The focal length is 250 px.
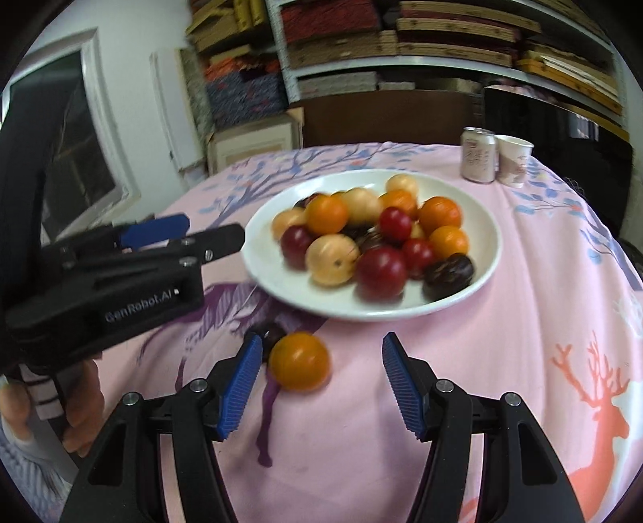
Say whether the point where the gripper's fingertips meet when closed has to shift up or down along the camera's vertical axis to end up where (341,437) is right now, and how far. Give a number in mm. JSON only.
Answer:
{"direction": "down", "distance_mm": 58}

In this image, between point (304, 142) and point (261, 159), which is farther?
point (304, 142)

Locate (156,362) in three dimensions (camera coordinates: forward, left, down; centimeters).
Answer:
(17.9, 15.3, 8.1)

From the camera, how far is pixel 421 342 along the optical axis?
6.33 inches

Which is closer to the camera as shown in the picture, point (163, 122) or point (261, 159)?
point (261, 159)

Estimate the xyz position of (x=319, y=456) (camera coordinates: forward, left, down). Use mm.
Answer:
(115, 2, 104)

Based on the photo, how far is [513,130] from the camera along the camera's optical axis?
660 mm

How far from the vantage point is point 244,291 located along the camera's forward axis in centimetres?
23.2

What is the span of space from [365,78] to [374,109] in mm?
184

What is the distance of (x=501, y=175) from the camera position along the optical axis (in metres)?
0.323

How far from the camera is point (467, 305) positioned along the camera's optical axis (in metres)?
0.175

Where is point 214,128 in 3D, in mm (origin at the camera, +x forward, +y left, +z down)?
(1317, 720, -971)

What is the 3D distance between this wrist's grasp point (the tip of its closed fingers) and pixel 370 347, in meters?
0.051

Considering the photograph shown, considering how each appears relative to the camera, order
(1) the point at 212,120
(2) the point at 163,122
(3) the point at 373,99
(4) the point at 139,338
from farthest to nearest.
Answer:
(1) the point at 212,120 → (2) the point at 163,122 → (3) the point at 373,99 → (4) the point at 139,338

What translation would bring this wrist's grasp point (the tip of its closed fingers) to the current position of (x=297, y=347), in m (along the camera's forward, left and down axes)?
(0.010, 0.016, 0.006)

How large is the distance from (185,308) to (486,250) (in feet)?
0.730

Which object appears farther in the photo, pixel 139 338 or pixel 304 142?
pixel 304 142

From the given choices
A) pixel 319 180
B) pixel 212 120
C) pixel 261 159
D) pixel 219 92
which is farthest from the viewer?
pixel 212 120

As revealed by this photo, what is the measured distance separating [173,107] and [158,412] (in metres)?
1.603

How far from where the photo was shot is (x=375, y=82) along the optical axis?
2.933ft

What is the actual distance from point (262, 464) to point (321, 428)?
0.144ft

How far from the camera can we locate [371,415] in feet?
0.425

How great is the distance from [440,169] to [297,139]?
91.5 cm

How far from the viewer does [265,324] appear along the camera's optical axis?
16.7 cm

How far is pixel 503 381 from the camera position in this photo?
11.9 cm

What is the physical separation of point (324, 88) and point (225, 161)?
0.709 metres

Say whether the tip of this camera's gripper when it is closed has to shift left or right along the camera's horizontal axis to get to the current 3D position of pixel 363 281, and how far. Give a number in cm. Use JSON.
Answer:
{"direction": "right", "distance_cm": 2.7}
